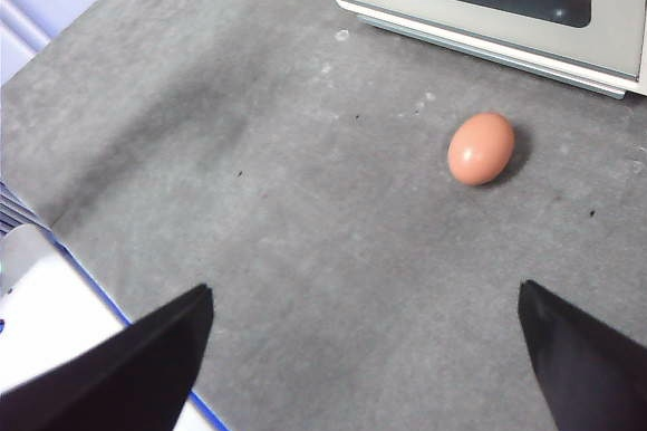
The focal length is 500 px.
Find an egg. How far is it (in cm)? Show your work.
Location: (480, 147)
Opposite edges: (454, 176), (508, 121)
Apparent size = sqrt((508 - 454)^2 + (176 - 121)^2) = 77 px
Actual size ≈ 5.6 cm
Distance from the camera = focal length * actual size / apparent size = 500 * 5.6 / 77 = 36.4 cm
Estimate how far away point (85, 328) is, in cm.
43.3
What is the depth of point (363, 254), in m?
0.38
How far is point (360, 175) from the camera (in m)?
0.42
